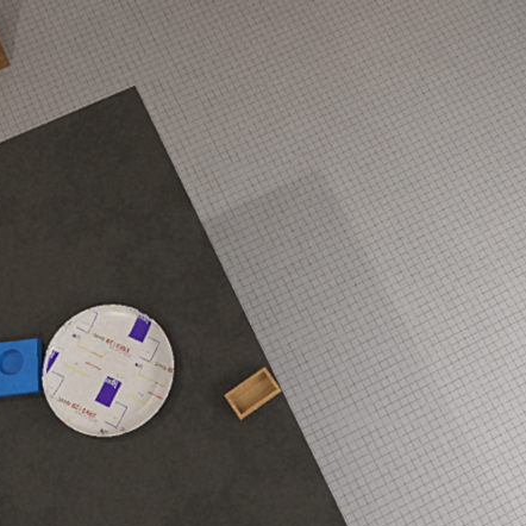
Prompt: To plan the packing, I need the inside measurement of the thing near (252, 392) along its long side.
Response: 78 mm.

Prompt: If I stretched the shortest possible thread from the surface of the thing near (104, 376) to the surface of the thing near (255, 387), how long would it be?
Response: 98 mm.

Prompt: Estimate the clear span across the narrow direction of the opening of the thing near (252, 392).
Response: 41 mm.

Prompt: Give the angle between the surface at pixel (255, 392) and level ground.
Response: 0°.

